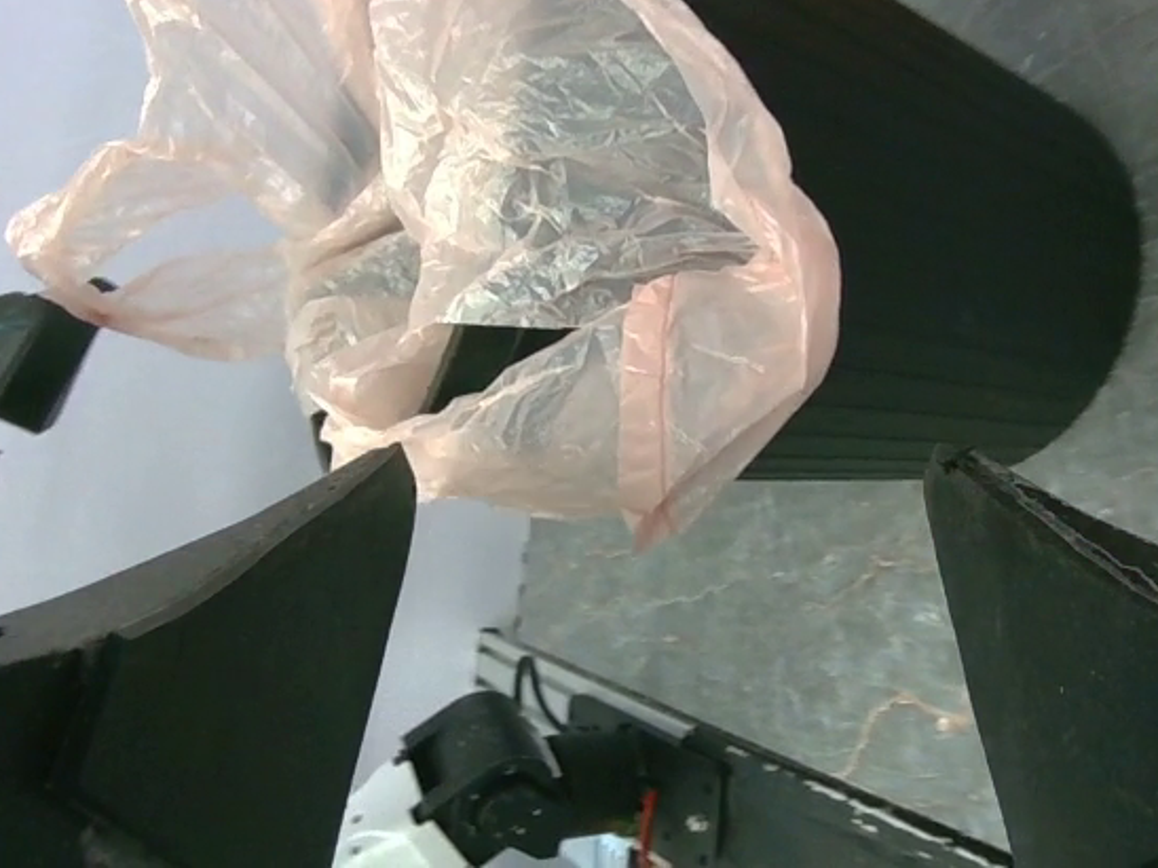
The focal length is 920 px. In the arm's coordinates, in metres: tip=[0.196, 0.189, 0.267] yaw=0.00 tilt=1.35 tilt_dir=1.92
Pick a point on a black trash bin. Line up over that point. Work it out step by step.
Black trash bin: pixel (941, 233)
Going straight down, the gripper lands at: (668, 466)
Offset right in the image: about -0.058 m, after correcting for the viewing angle (in raw pixels, the point is right of the landing spot)
Offset up in the image: about 0.097 m
Image right, in the arm's axes = (cos(yaw), sin(yaw)) = (cos(0.00), sin(0.00)) = (1.000, 0.000)
Image up, in the arm's axes = (-sin(yaw), cos(yaw)) = (0.000, 1.000)
Move = offset right * image right + offset up * image up = -0.058 * (1.000, 0.000) + 0.097 * (0.000, 1.000) = (-0.058, 0.097) m
New position = tip + move = (0.196, 0.189) + (-0.058, 0.097) = (0.138, 0.286) m
Length of the move = sqrt((-0.058)^2 + 0.097^2) = 0.113 m
Lined up before the move (within 0.02 m)? 0.113 >= 0.02, so no
